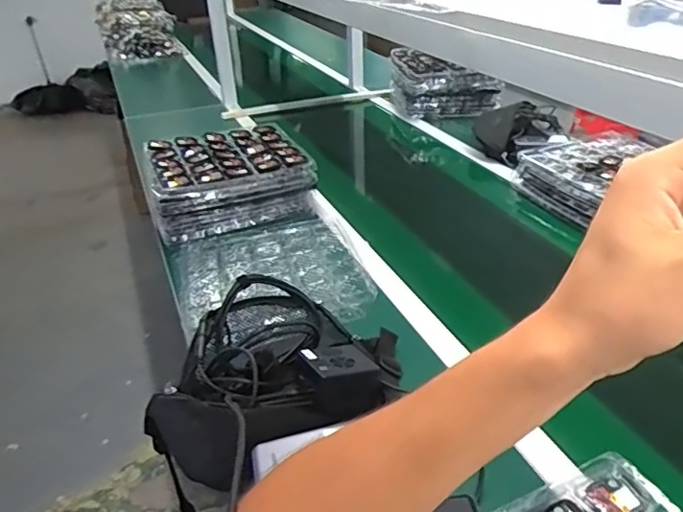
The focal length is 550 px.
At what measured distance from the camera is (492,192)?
1429mm

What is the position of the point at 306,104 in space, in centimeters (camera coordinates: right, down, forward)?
(-10.6, -46.4, 167.8)

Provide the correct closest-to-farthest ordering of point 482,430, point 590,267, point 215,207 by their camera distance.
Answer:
1. point 590,267
2. point 482,430
3. point 215,207

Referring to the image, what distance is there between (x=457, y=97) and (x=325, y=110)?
0.450 m

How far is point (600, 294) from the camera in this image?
23.7 centimetres

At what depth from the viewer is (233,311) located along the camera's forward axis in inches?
29.32

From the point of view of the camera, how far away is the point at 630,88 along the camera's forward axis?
27.43 inches

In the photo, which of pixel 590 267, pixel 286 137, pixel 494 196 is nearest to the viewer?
pixel 590 267

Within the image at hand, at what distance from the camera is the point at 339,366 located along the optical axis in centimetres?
63.1

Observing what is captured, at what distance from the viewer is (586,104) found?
71.4 cm

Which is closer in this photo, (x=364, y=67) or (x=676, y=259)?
(x=676, y=259)

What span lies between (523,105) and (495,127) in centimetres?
8.5

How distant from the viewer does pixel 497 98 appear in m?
1.566

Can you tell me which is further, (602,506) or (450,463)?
(602,506)

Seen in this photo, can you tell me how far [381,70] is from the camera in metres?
1.822

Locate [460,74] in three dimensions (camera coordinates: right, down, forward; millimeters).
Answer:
(332, -505, 1502)

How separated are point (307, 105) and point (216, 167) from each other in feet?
2.371

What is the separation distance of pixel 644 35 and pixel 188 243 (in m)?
0.783

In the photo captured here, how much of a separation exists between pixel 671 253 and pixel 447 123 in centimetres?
142.8

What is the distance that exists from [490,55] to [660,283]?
0.532 metres

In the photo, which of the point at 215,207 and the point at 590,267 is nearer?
the point at 590,267

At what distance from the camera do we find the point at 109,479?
1397 millimetres

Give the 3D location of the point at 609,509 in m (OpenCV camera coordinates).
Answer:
(0.225, 0.213, 0.445)
